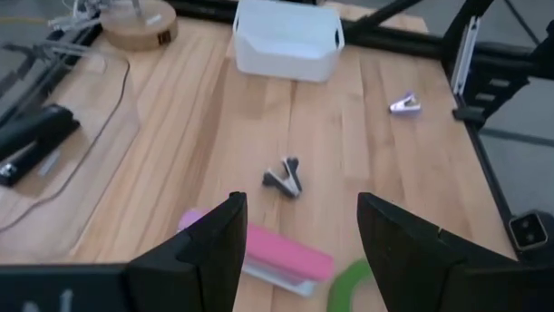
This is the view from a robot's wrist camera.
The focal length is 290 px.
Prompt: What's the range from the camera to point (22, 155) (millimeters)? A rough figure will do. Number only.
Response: 378

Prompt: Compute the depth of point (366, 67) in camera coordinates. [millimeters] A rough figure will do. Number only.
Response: 619

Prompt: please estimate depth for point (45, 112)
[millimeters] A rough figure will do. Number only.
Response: 393

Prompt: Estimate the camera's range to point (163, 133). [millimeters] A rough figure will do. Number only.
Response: 451

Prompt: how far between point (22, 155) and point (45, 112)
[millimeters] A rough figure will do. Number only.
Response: 62

